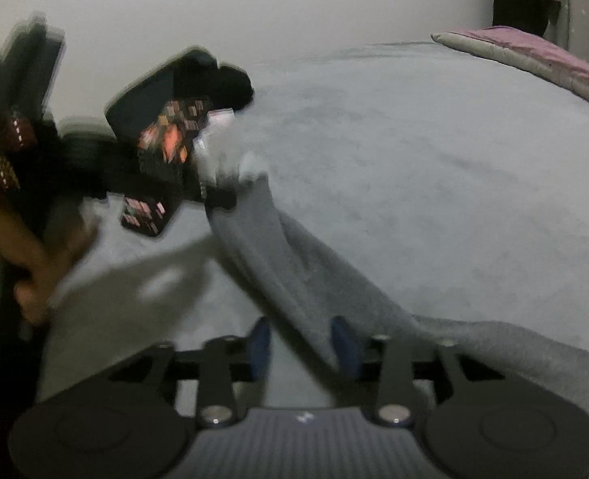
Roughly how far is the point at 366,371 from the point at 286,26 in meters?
1.61

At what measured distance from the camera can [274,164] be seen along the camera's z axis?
0.37 metres

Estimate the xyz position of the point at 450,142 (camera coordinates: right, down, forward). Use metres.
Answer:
(0.215, -0.137, 0.363)

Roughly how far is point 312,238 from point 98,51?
140.6 cm

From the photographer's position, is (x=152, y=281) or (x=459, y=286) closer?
(x=459, y=286)

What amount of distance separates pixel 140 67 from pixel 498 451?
1521mm

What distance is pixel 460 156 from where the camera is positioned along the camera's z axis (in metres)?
0.33

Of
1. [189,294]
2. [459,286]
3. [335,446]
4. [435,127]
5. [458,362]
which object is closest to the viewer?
[335,446]

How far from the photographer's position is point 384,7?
131.3 cm

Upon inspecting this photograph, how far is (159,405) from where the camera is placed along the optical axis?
53 mm

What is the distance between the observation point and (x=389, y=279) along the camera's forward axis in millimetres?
217

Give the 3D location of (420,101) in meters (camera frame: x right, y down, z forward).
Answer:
(0.237, -0.265, 0.492)

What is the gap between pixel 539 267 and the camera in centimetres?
19.5

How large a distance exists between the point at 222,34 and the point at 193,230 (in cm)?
130.9

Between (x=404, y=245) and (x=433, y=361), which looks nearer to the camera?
(x=433, y=361)

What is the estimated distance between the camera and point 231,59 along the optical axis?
1.25 meters

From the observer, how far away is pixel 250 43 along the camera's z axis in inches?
48.63

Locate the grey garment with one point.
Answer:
[298, 267]
